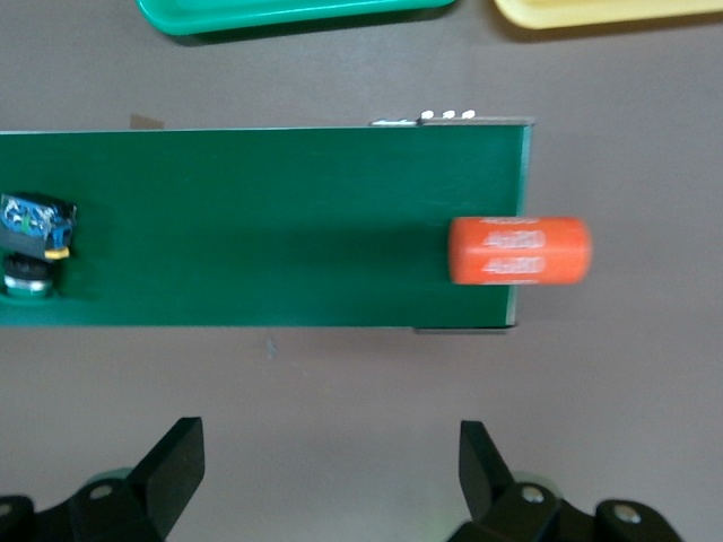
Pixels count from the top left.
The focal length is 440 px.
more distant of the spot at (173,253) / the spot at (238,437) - the spot at (238,437)
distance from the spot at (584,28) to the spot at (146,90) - 14.1 inches
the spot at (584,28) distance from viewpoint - 13.3 inches
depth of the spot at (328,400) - 17.4 inches
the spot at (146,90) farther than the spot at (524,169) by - 2.1 inches
